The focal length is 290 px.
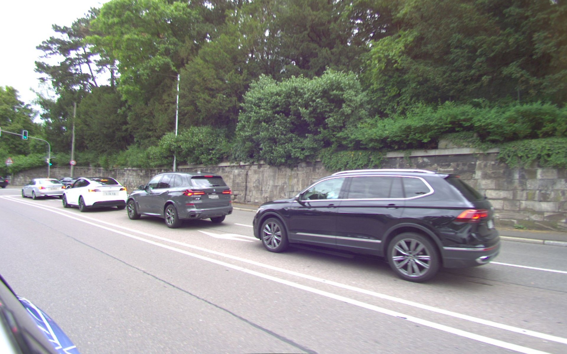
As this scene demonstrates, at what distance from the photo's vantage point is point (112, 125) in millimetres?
29812

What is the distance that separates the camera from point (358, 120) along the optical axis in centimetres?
1248

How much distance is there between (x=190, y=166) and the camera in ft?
69.1

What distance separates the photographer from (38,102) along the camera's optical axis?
51782 millimetres

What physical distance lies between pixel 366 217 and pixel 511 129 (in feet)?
22.9

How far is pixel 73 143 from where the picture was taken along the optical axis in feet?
135

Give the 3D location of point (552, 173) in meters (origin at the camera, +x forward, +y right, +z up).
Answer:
(8.34, 7.74, 0.07)

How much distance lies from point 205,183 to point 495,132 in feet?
30.0

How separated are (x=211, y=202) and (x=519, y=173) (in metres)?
9.31

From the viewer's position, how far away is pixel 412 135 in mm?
10877

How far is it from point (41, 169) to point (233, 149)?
34.7m

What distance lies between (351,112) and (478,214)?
8.80 m

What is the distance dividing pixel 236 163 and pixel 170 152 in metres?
7.64

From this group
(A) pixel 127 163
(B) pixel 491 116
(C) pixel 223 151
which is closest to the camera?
(B) pixel 491 116

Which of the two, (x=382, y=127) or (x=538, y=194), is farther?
(x=382, y=127)

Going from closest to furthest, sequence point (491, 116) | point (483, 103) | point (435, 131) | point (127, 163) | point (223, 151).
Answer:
point (491, 116)
point (435, 131)
point (483, 103)
point (223, 151)
point (127, 163)

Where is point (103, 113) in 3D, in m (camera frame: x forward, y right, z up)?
(30.24, -18.06, 6.28)

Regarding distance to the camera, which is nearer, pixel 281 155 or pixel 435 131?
pixel 435 131

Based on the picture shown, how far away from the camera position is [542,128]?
29.7ft

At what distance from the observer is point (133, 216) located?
10.9 metres

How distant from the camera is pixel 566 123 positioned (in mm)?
8015

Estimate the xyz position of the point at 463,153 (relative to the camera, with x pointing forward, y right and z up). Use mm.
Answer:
(9719, 6070, 734)

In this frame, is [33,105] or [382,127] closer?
[382,127]
